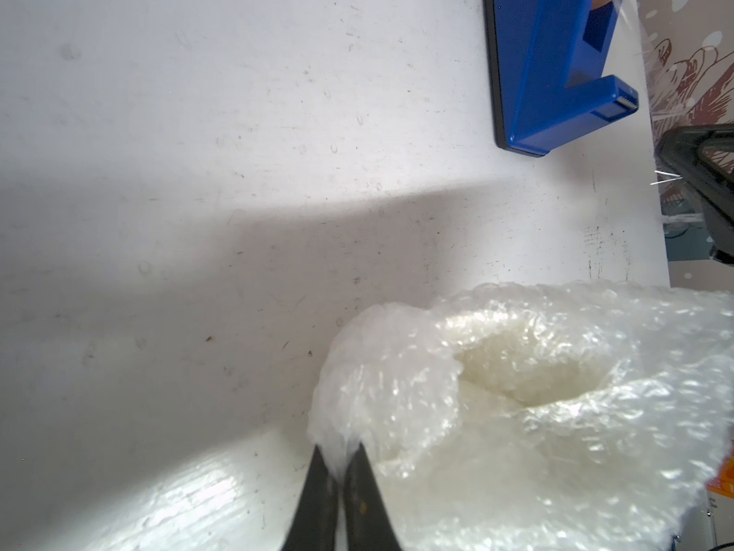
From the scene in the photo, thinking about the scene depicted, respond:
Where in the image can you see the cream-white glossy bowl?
[523, 377]

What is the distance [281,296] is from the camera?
0.13m

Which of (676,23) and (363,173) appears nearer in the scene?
(363,173)

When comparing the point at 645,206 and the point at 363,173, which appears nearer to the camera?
the point at 363,173

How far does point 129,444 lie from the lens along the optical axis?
0.316 ft

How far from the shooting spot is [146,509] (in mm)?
99

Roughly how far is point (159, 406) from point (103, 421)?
0.62 inches

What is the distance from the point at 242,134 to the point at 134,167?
0.04 metres

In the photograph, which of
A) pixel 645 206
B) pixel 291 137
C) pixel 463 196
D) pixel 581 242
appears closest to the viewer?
pixel 291 137

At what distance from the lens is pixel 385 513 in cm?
6.7

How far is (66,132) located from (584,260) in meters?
0.38

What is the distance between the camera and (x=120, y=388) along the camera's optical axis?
9.5cm

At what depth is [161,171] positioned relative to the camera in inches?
4.04

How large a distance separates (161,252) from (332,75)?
112mm

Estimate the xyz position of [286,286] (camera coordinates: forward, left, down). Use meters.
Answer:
(0.131, 0.035, 0.004)

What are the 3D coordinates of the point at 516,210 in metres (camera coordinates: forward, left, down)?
(0.247, -0.112, -0.046)

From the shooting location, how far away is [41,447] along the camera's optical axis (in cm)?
8.3

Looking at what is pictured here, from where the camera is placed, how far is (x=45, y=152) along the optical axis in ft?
0.28
